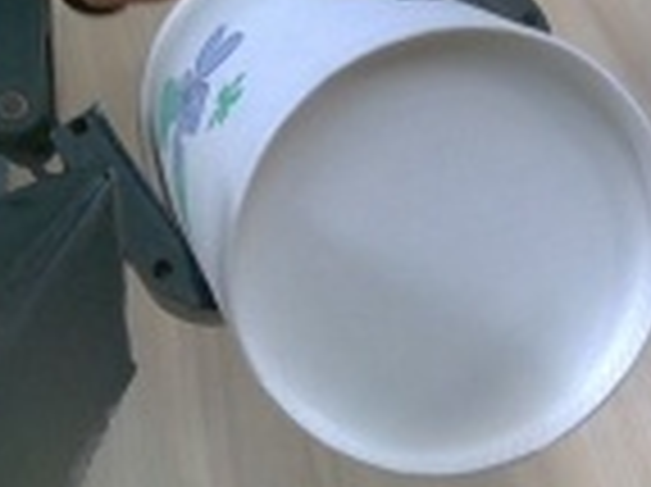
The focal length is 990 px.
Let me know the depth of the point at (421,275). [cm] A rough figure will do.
11 cm or so.
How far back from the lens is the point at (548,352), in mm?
118 mm, roughly.
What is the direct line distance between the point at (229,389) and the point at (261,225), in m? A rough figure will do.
Approximately 0.15 m.
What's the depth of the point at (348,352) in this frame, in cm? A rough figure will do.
The depth is 11 cm.
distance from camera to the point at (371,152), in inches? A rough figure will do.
Approximately 4 in.
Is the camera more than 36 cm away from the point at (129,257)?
no
